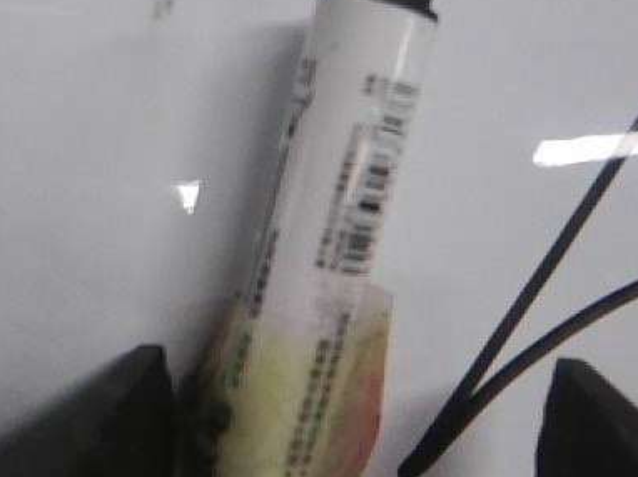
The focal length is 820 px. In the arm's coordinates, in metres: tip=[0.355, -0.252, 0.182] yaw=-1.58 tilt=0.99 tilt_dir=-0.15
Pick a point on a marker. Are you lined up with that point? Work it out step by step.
Marker: at (361, 172)
Spot straight below the gripper: (355, 416)
Gap right in the picture ≈ -0.009 m
Gap up in the picture ≈ 0.017 m
Picture right, in the arm's axes = (cos(yaw), sin(yaw)) = (cos(-1.58), sin(-1.58)) = (-0.009, -1.000)
Picture up, in the arm's axes = (-sin(yaw), cos(yaw)) = (1.000, -0.009)
Move = gap right × picture right + gap up × picture up = -0.009 × (-0.009, -1.000) + 0.017 × (1.000, -0.009) = (0.017, 0.009) m
Target = tip + move = (0.355, -0.252) + (0.017, 0.009) = (0.372, -0.243) m
Distance to move = √(0.017² + 0.009²) = 0.019 m
Lined up (within 0.02 m)? 0.019 < 0.02, so yes
